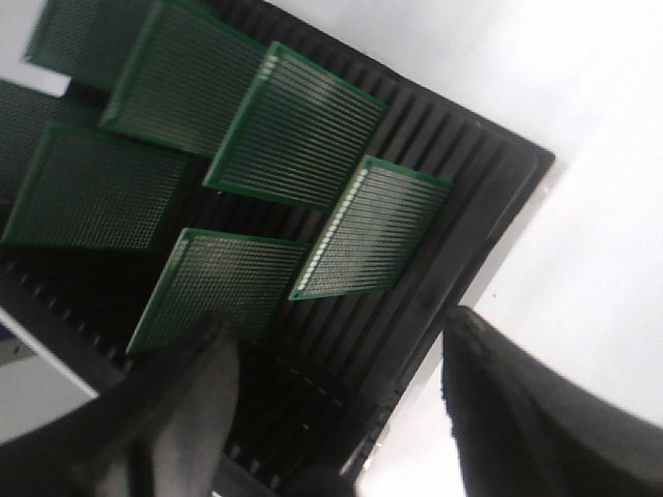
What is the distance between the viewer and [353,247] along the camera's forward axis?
20.0 centimetres

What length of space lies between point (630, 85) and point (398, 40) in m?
0.115

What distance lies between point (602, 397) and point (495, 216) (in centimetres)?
10.2

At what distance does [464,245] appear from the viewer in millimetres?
233

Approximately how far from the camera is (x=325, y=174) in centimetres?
24.0

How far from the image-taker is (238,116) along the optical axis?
0.192 metres

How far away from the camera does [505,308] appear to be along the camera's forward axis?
0.838ft

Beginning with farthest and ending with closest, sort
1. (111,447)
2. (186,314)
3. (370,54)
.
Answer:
1. (370,54)
2. (186,314)
3. (111,447)

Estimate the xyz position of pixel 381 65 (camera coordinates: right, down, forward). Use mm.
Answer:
(26, -84, 267)

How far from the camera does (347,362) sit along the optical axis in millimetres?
257

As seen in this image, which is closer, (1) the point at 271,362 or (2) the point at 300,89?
(2) the point at 300,89

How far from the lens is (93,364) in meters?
0.211

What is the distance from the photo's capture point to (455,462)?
26.3 cm

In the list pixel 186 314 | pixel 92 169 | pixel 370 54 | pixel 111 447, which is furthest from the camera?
pixel 370 54

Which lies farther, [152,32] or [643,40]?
[643,40]

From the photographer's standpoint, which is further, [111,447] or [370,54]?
[370,54]

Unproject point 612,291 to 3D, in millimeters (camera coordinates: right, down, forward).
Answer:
(132, 31, 241)

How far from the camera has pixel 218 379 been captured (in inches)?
4.29

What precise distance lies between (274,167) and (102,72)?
105 millimetres

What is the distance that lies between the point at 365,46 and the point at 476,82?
6.4 cm

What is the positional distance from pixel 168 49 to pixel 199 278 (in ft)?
0.320

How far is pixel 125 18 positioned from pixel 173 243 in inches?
4.66

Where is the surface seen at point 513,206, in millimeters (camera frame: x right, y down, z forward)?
(86, -9, 243)
